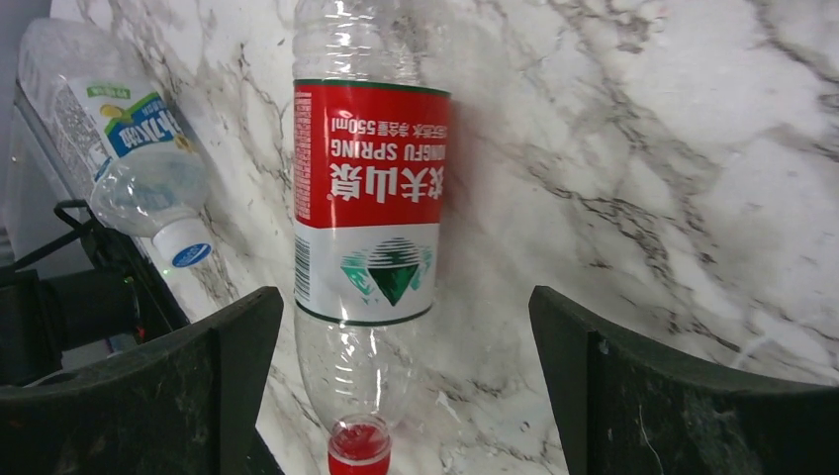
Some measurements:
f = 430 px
The forward distance from the fingertips along the gripper's pointing direction to the red label seen at [371, 128] is 45 mm.
Along the camera's viewing axis, the blue label seen at [190, 256] is 272 mm out.
To be in line with the blue label seen at [190, 256], the fingertips should slide 140 mm to the left.
The off-center distance of the red label seen at [371, 128] from the gripper centerline is 11 mm to the left.
